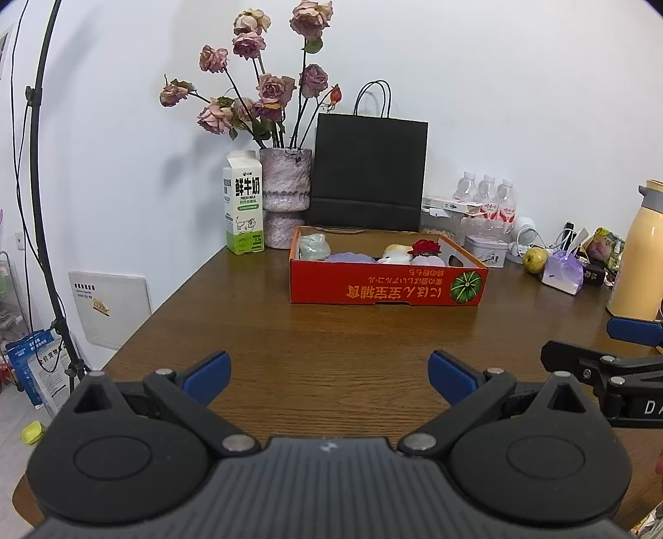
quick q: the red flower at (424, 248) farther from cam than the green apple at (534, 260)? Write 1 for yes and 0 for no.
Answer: 0
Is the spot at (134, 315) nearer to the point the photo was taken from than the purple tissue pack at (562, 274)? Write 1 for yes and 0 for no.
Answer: 0
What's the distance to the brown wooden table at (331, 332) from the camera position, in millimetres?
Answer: 415
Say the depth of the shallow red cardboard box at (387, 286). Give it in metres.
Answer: 0.480
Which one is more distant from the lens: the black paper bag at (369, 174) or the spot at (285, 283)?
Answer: black paper bag at (369, 174)
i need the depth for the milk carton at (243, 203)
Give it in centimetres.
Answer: 66.1
